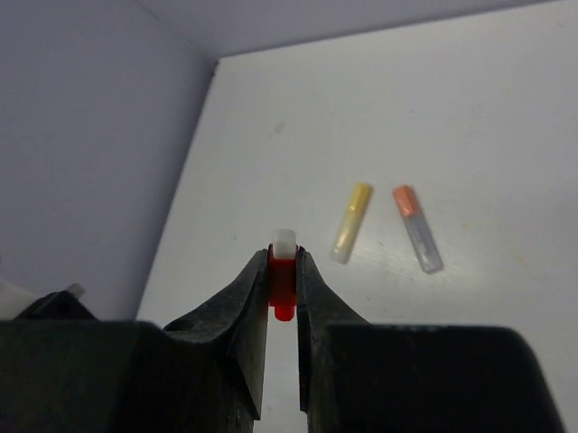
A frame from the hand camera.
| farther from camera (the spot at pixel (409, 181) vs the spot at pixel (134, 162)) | spot at pixel (134, 162) |
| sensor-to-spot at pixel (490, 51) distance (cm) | 46 |
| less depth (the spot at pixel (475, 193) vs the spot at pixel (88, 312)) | spot at pixel (88, 312) |
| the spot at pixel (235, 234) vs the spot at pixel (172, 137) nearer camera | spot at pixel (235, 234) |
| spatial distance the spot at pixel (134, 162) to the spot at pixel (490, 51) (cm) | 67 |
